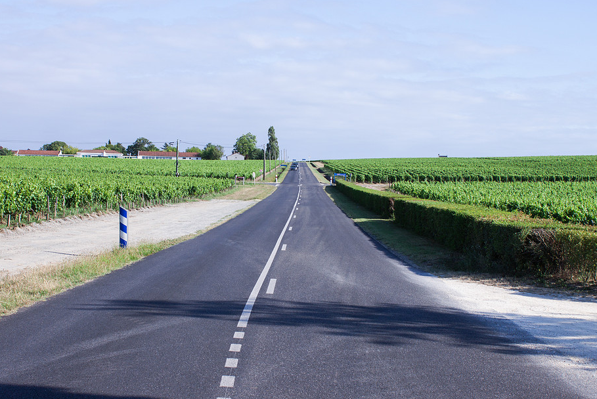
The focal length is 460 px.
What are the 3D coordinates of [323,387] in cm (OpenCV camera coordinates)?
(26, 193, 474)

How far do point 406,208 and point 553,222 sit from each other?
35.2 ft

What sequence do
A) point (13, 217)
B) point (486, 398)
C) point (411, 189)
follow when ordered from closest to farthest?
point (486, 398) < point (13, 217) < point (411, 189)

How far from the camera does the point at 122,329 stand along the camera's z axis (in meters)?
6.66

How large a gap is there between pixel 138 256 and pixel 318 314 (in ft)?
25.7

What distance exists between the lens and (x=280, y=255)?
14.7m

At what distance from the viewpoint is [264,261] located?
13.4m

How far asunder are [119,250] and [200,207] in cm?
2637

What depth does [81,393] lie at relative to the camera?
4.53 metres

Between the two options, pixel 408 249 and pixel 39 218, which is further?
pixel 39 218

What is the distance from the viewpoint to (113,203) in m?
32.3

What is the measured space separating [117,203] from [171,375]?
99.9 ft

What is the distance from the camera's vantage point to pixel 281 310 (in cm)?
786

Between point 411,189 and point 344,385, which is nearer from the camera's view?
point 344,385

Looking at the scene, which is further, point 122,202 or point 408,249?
point 122,202

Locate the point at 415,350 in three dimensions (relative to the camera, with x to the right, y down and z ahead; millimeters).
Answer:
(1499, 1932, 5909)

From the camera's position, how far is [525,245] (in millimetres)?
11176

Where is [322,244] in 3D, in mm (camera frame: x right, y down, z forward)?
(938, 1734, 17788)

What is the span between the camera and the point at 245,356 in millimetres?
5623

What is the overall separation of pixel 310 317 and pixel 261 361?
2.13 metres

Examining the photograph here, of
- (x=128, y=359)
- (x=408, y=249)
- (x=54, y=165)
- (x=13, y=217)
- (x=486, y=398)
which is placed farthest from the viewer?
(x=54, y=165)

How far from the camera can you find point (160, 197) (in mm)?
41184

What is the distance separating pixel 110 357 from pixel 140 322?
1495 mm
